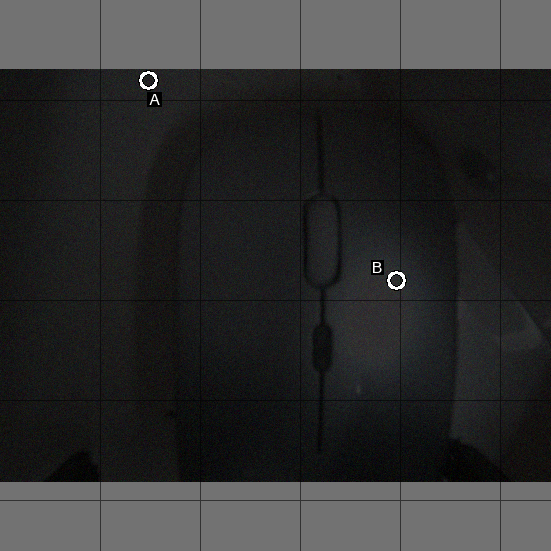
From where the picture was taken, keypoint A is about 9 cm away.
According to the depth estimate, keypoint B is 9 cm from the camera.
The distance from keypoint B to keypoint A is 7 cm.
